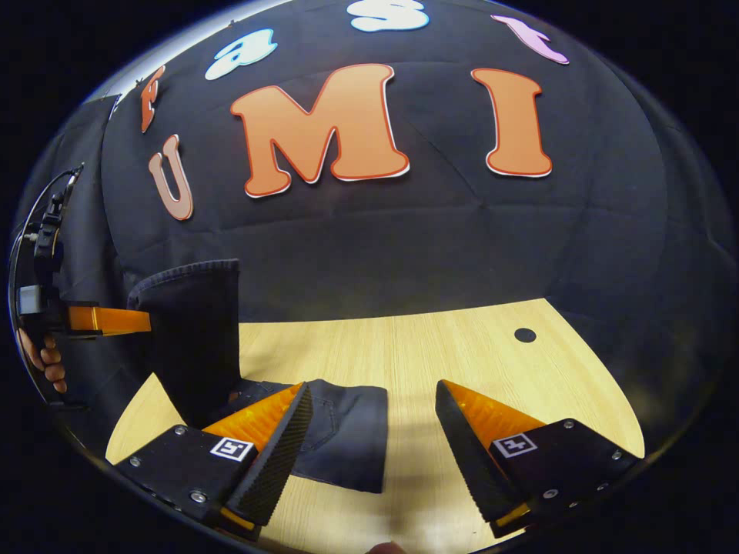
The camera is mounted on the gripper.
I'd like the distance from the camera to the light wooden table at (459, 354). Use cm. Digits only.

48.6

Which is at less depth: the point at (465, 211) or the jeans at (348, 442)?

jeans at (348, 442)

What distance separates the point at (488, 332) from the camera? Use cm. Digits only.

53.3

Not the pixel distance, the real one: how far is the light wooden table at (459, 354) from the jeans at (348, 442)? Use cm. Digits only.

31.0

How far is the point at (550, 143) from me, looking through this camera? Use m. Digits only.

0.348

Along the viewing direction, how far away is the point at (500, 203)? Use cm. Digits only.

45.8

